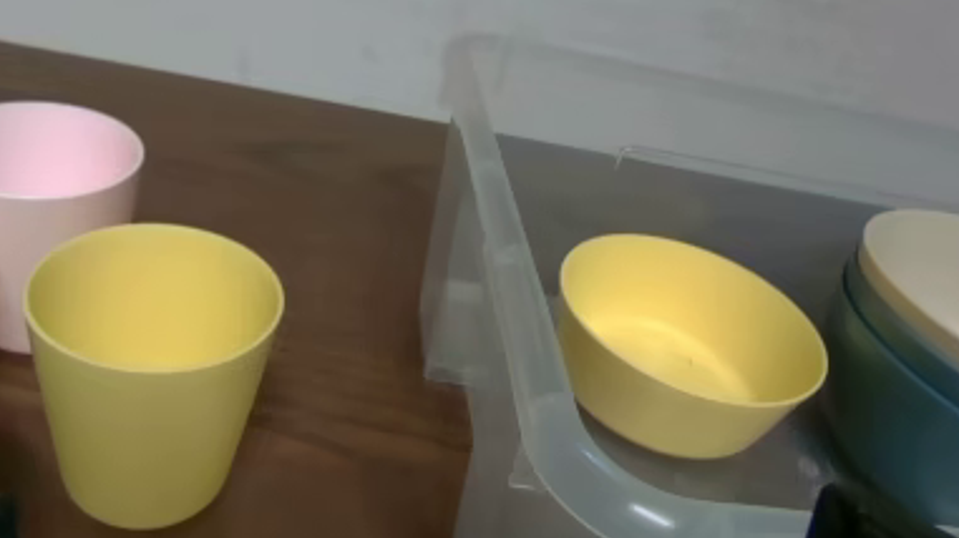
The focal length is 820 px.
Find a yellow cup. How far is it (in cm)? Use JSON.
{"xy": [154, 300], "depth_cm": 29.2}
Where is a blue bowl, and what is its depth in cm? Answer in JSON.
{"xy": [922, 451], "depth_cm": 32.2}
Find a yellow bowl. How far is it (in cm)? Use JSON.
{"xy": [690, 345], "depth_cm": 40.9}
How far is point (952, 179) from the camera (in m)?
0.400
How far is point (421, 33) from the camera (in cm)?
58.5
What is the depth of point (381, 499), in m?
0.310
